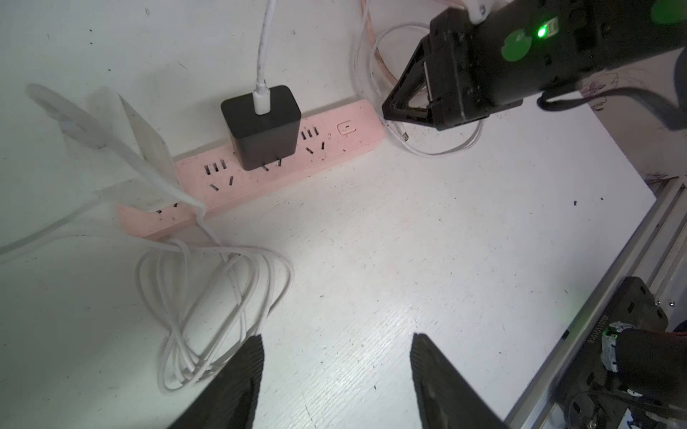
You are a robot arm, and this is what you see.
If I'm looking through this camera, how far away is the white adapter near (148, 148)?
A) 14.8 centimeters B) 29.5 centimeters

A

Determine whether the black charger near (260, 126) is within 30 centimeters of the end-effector fingertips.
A) Yes B) No

A

From the wrist camera, does the white adapter near (148, 148) show up left or right of the gripper?
A) right B) left

B

